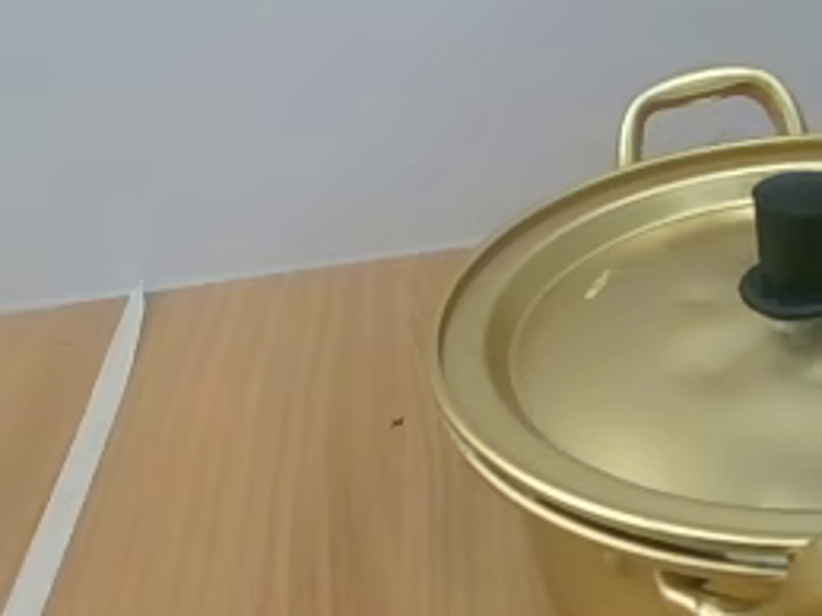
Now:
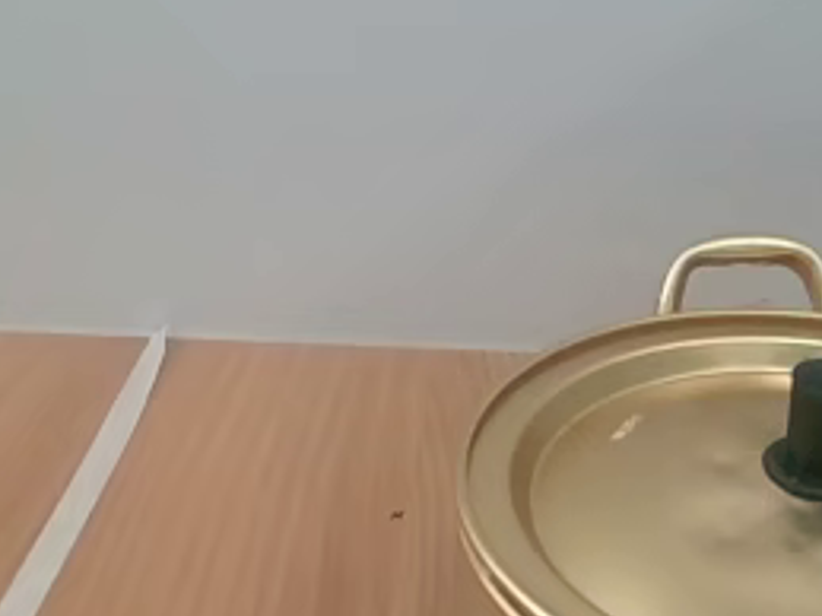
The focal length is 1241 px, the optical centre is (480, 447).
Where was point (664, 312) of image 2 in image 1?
[625, 165]
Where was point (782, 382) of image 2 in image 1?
[750, 211]
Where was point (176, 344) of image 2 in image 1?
[155, 297]
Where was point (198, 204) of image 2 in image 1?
[148, 151]
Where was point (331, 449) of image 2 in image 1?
[323, 371]
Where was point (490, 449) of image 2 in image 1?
[461, 333]
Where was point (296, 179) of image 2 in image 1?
[240, 106]
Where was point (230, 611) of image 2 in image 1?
[244, 545]
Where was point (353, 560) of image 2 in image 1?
[360, 474]
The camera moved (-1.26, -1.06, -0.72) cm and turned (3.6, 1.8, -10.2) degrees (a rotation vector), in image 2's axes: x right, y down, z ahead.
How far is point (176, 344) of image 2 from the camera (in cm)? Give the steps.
In image 1: (155, 297)
Lens distortion: small
With the camera's turn undone = (155, 297) rotated by (-3.6, -1.8, 10.2) degrees = (141, 316)
Shift in x = 141 - 176 = -35 px
Pixels from centre = 141 - 480 = -339 px
Depth = (focal length * move right - pixels from centre * move ahead) / shift = (1241 * (-1.26) - (-339) * (-0.72)) / (-35) = (-1563.66 - 244.08) / (-35) = -1807.74 / (-35) = 51.6 cm
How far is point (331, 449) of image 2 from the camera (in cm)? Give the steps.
In image 1: (323, 371)
Lens distortion: small
With the camera's turn undone = (323, 371) rotated by (-3.6, -1.8, 10.2) degrees = (293, 418)
Shift in x = 293 - 331 = -38 px
Pixels from centre = 293 - 480 = -187 px
Depth = (focal length * move right - pixels from centre * move ahead) / shift = (1241 * (-1.26) - (-187) * (-0.72)) / (-38) = (-1563.66 - 134.64) / (-38) = -1698.3 / (-38) = 44.7 cm
